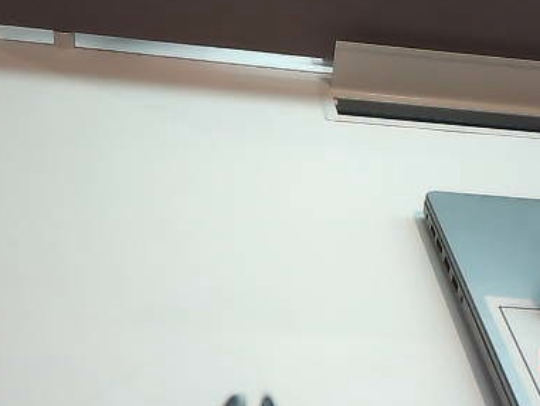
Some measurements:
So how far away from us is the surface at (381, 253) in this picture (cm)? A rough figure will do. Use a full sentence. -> The surface at (381, 253) is at a depth of 45 centimeters.
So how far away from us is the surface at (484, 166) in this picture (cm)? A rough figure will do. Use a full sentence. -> The surface at (484, 166) is at a depth of 59 centimeters.
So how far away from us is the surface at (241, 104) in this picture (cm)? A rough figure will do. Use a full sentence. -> The surface at (241, 104) is at a depth of 67 centimeters.
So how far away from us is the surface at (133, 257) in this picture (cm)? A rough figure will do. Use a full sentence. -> The surface at (133, 257) is at a depth of 42 centimeters.
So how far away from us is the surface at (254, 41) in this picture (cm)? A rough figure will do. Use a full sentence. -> The surface at (254, 41) is at a depth of 75 centimeters.
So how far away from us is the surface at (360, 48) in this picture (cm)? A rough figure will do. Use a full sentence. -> The surface at (360, 48) is at a depth of 73 centimeters.
